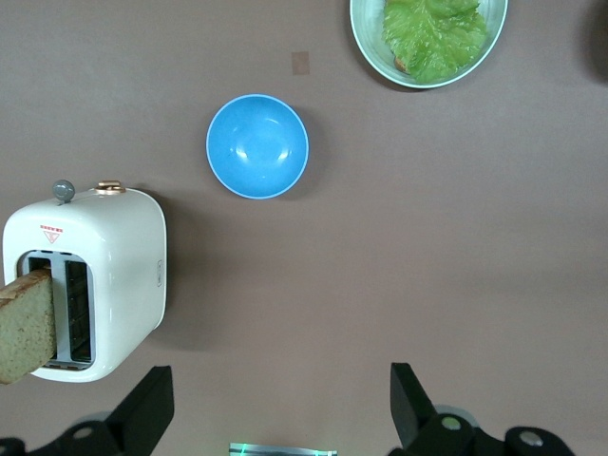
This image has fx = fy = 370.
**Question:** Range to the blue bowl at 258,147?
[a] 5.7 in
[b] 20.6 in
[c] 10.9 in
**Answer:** [b]

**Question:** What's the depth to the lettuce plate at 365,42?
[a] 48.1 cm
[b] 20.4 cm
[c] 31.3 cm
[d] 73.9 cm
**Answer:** [a]

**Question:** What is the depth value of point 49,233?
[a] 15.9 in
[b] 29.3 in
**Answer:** [a]

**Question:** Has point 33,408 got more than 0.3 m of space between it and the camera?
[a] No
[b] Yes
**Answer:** [b]

